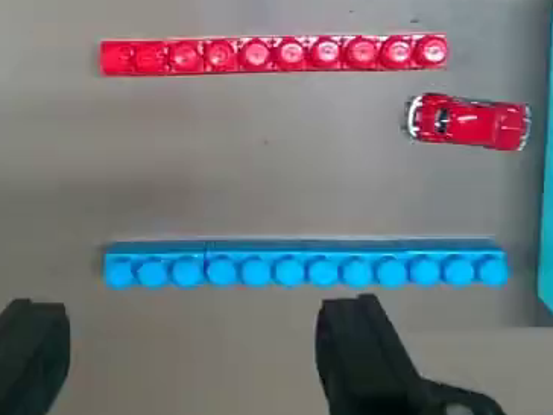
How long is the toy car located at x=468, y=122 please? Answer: Around 112 mm, longest side.
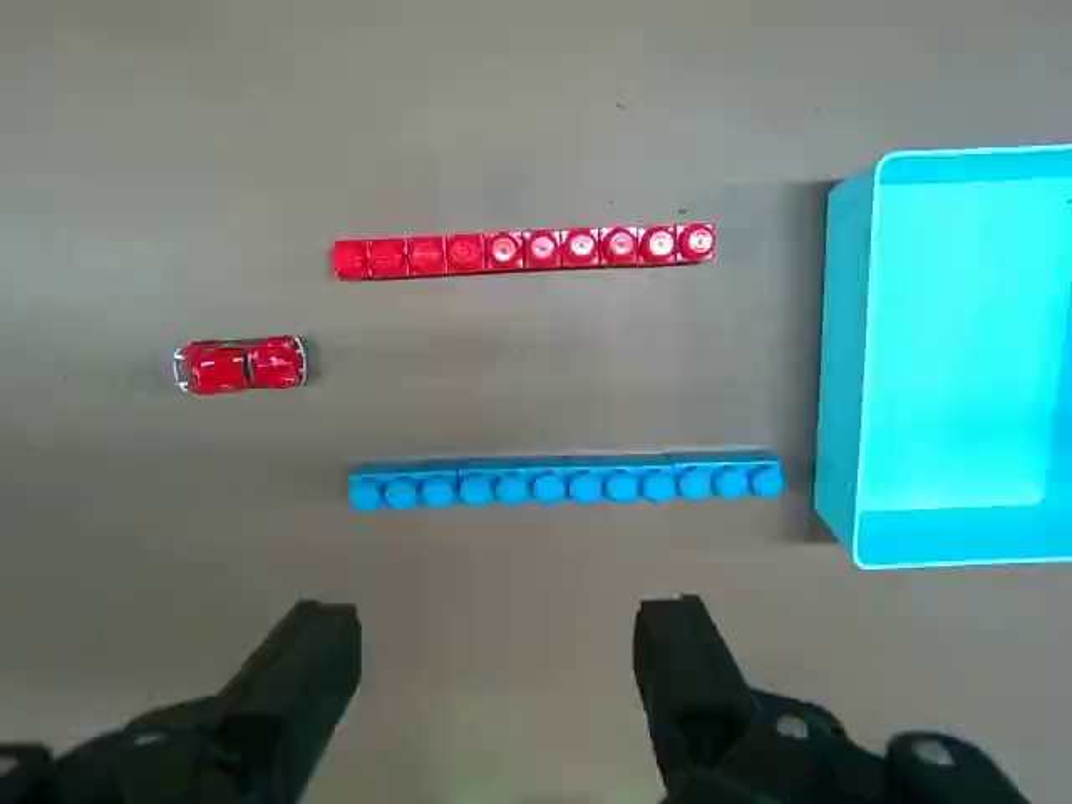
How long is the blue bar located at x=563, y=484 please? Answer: Around 380 mm, longest side.
